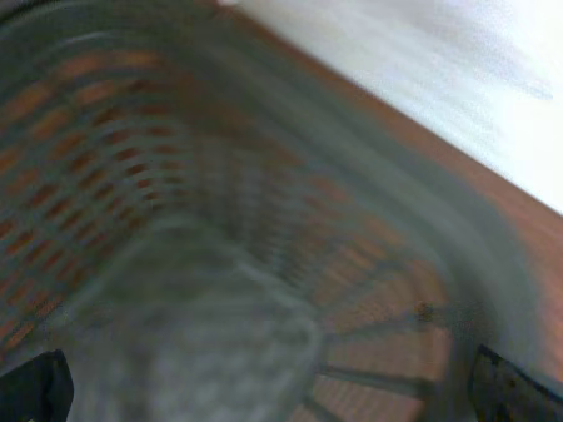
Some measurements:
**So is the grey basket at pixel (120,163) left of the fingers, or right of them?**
left

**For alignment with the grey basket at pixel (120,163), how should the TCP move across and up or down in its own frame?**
left: 0.120 metres / down: 0.024 metres

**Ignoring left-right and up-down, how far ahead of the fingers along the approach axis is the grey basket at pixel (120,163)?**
0.237 metres

